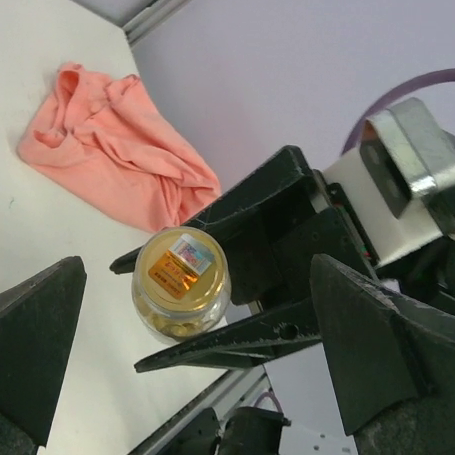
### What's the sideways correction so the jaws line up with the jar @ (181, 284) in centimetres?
0.6 to the left

